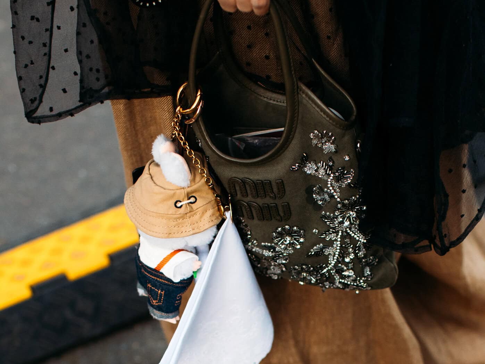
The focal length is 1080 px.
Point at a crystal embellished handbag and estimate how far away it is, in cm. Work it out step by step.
Location: (292, 167)
Opposite edges: (204, 5), (352, 289)
Span in pixels = √((352 − 204)² + (289 − 5)²) = 320 px
Actual span ≈ 27.9 cm
Depth = focal length × actual span / span in pixels = 1080 × 27.9 / 320 = 94.2 cm
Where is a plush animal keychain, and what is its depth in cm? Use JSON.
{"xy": [200, 257], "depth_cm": 98.7}
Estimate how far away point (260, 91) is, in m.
0.93
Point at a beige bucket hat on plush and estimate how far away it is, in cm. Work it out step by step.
Location: (171, 204)
Opposite edges: (125, 196), (220, 213)
Span in pixels = √((220 − 125)² + (213 − 196)²) = 97 px
Actual span ≈ 8.5 cm
Depth = focal length × actual span / span in pixels = 1080 × 8.5 / 97 = 94.6 cm
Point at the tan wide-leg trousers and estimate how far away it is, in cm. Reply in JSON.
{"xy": [359, 345], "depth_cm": 119.1}
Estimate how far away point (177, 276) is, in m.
0.97
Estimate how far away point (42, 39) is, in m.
0.94
